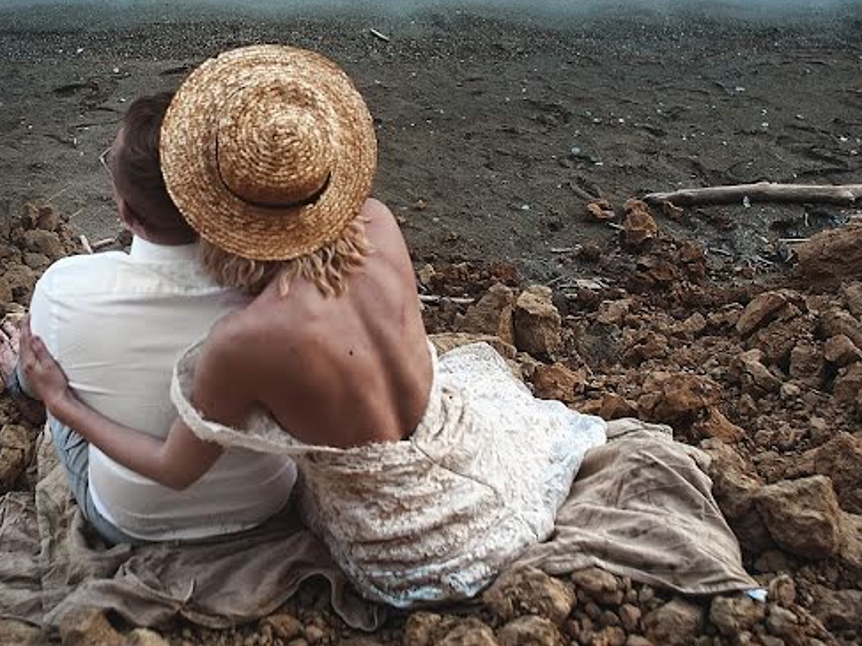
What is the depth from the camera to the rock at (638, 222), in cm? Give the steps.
Edge pixels: (637, 199), (637, 251)
Physical size across the view ≈ 19.9 cm
Size in the image = 251 - 199 = 52 px
Focal length ≈ 1240 px
Depth = focal length × physical size / size in the image = 1240 × 19.9 / 52 = 474.5 cm
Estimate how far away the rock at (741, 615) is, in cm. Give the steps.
Edge pixels: (709, 615), (765, 615)
Physical size across the view ≈ 11.2 cm
Size in the image = 765 - 709 = 56 px
Depth = focal length × physical size / size in the image = 1240 × 11.2 / 56 = 248.0 cm
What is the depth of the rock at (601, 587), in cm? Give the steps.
Edge pixels: (572, 573), (623, 601)
Physical size across the view ≈ 12.1 cm
Size in the image = √((623 - 572)² + (601 - 573)²) = 58 px
Depth = focal length × physical size / size in the image = 1240 × 12.1 / 58 = 258.7 cm
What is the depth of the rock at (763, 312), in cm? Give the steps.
Edge pixels: (737, 332), (786, 293)
Physical size across the view ≈ 20.3 cm
Size in the image = √((786 - 737)² + (332 - 293)²) = 63 px
Depth = focal length × physical size / size in the image = 1240 × 20.3 / 63 = 399.6 cm
